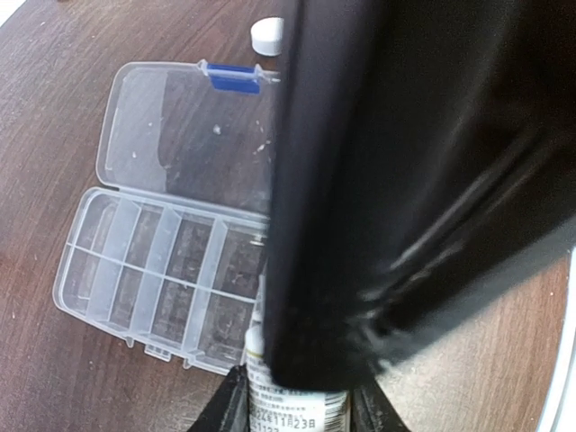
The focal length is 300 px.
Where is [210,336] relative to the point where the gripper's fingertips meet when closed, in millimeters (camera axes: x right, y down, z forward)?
(-40, -2, 35)

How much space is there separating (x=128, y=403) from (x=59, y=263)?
0.087 metres

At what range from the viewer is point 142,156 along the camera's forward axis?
0.509 ft

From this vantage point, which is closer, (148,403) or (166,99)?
(148,403)

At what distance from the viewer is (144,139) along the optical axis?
15.9cm

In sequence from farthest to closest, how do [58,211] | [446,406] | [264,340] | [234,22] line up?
1. [234,22]
2. [58,211]
3. [446,406]
4. [264,340]

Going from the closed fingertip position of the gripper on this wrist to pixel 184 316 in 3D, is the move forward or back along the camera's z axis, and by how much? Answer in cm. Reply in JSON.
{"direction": "forward", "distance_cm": 3.7}

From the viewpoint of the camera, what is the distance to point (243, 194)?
0.484 feet

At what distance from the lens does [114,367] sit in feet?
0.398

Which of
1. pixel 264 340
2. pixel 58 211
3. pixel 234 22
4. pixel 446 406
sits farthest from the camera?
pixel 234 22

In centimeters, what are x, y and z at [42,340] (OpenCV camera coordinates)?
(-14.5, 6.6, 12.3)

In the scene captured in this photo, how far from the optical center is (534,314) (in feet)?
0.420

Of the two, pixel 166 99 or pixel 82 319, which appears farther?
pixel 166 99

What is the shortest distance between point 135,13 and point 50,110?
0.385 feet

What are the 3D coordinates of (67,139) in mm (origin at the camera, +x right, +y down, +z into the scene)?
(-156, -59, 161)

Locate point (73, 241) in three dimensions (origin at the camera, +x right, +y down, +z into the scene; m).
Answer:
(-0.127, 0.009, 0.140)

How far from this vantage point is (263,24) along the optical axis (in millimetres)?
173

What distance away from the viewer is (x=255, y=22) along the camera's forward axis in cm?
18.9

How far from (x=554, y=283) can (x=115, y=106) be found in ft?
0.982

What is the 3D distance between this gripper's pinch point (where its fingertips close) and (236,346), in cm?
4.4

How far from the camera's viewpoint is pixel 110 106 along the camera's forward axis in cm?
16.8

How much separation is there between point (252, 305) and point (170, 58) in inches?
6.93

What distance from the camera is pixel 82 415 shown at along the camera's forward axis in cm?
11.2

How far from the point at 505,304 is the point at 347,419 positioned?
111 mm

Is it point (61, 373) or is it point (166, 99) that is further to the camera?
point (166, 99)

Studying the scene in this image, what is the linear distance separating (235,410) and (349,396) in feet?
0.107

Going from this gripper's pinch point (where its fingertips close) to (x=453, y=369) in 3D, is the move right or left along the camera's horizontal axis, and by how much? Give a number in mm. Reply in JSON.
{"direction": "right", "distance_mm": 75}
